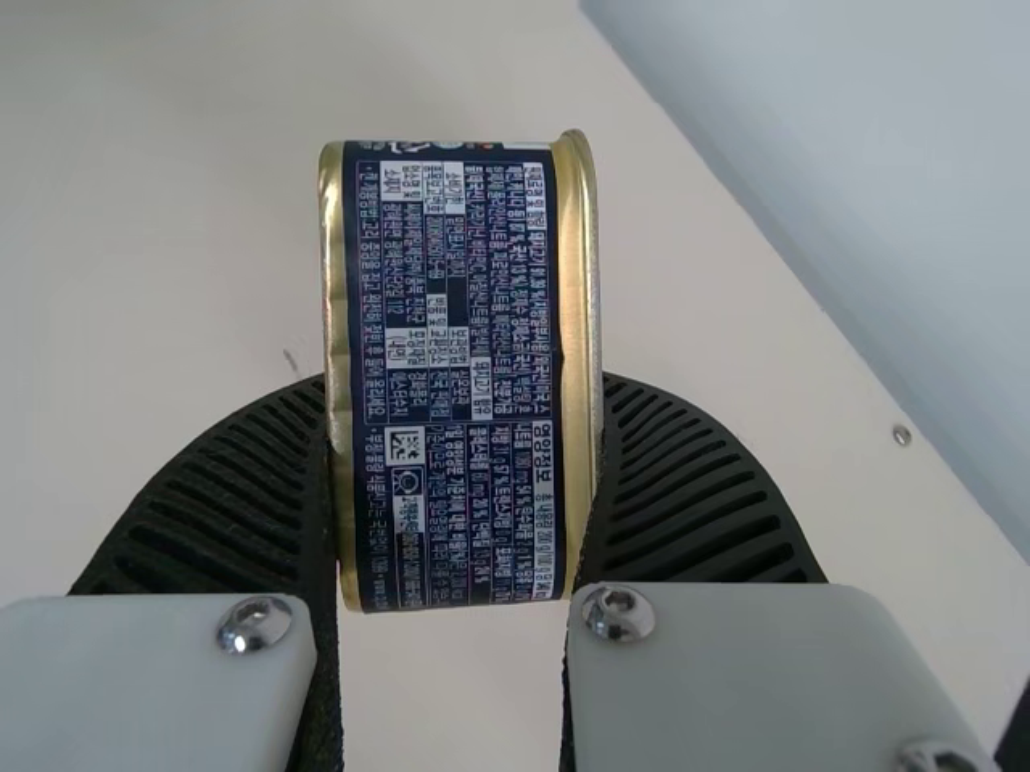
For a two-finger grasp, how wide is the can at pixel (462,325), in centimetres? about 4.4 centimetres
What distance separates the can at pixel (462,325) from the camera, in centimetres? about 10.3 centimetres
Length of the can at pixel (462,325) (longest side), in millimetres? about 77 millimetres
